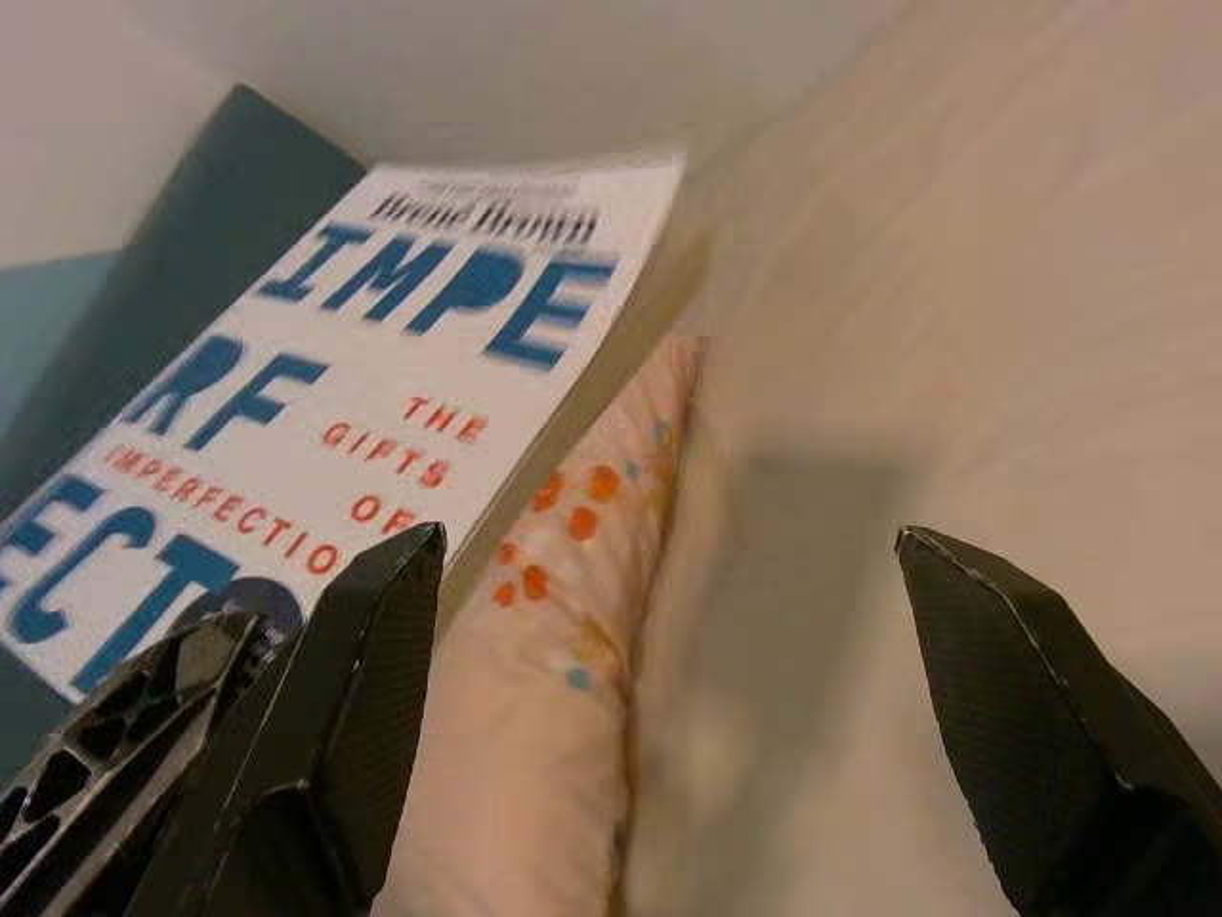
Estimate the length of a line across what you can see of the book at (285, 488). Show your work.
True size: about 20.0 cm
Edges: (67, 698), (627, 162)
Size in the image = sqrt((627 - 67)^2 + (698 - 162)^2) = 775 px
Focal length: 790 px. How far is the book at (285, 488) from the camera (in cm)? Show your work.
Distance = focal length * true size / size in the image = 790 * 20.0 / 775 = 20.4 cm
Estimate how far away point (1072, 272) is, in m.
0.430
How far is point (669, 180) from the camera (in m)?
0.229
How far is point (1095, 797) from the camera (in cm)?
7.0
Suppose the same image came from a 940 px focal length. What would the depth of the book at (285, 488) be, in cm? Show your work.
Distance = focal length * true size / size in the image = 940 * 20.0 / 775 = 24.3 cm
